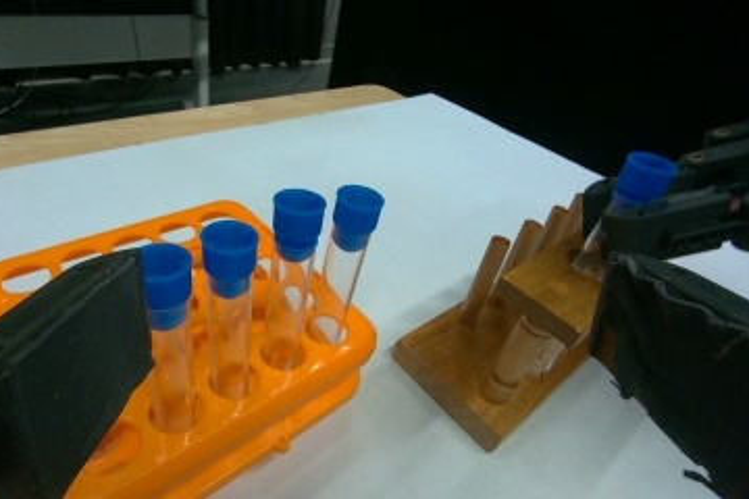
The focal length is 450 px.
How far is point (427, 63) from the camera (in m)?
1.282
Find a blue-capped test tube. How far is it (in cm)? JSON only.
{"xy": [229, 238], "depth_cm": 12.9}
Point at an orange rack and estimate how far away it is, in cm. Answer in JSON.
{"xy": [146, 462], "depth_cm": 13.9}
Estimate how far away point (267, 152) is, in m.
0.410
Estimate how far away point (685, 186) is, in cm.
18.3
